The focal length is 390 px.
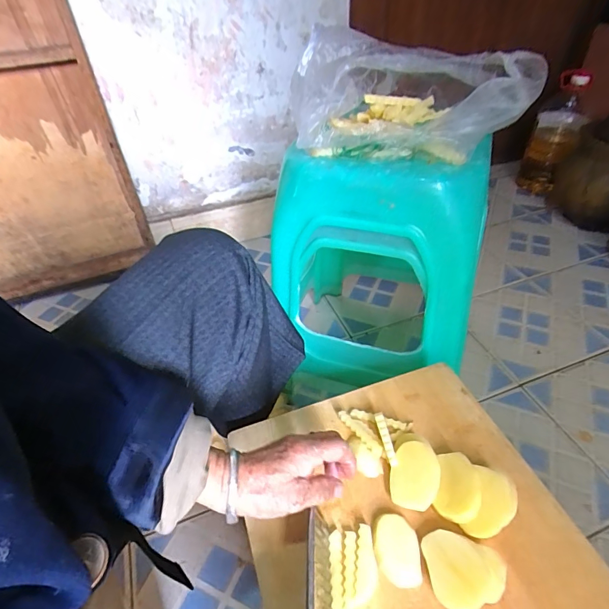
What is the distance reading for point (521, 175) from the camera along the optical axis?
4.442 feet

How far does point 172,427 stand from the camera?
0.291 m

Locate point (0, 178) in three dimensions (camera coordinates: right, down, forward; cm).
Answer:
(-65.9, -27.2, 85.1)

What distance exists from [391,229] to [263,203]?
0.725 m

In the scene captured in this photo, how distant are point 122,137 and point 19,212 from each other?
0.289 m

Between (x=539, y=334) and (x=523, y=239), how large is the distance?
0.366m

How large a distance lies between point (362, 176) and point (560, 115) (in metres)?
1.090

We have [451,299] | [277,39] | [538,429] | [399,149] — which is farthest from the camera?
[277,39]

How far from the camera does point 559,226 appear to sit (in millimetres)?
1138

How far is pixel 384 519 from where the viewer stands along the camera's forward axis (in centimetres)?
37.7

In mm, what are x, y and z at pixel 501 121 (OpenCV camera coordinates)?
(226, -210, 450)

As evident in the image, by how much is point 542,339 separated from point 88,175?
108.6cm

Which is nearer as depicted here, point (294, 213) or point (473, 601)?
point (473, 601)

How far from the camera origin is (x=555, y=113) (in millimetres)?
1189

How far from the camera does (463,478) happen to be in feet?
1.274

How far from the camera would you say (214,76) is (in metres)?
0.918

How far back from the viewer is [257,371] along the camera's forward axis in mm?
468

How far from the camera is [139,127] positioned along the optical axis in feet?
3.014

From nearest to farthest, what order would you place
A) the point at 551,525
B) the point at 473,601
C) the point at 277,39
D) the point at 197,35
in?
the point at 473,601
the point at 551,525
the point at 197,35
the point at 277,39

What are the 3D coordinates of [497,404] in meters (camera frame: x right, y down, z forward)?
(0.368, 0.191, 0.748)

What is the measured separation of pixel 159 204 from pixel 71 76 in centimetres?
33.1

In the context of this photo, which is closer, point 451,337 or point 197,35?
point 451,337

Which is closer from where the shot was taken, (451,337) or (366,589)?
(366,589)
